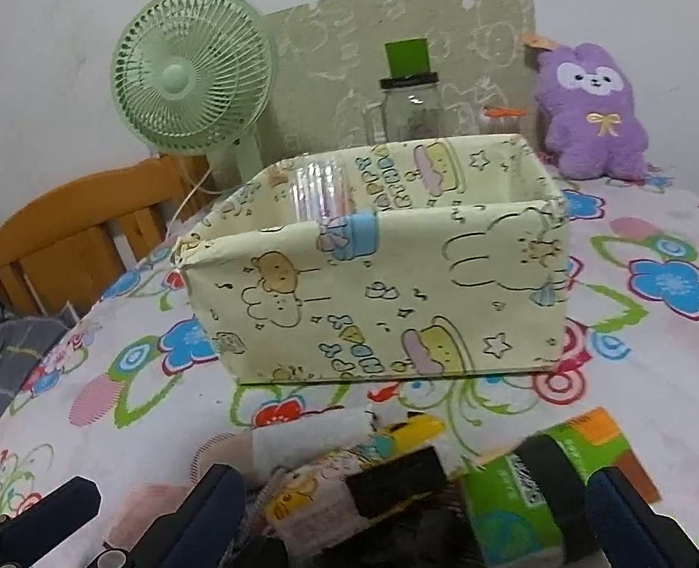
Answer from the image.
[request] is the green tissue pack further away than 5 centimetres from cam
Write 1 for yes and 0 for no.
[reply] 1
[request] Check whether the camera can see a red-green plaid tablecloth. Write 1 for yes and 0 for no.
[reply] 0
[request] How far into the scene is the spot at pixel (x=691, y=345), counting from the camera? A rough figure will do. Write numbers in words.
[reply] nineteen centimetres
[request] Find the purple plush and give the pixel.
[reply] (x=593, y=108)
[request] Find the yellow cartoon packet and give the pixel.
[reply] (x=312, y=499)
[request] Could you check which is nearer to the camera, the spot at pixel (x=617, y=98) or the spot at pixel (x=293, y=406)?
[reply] the spot at pixel (x=293, y=406)
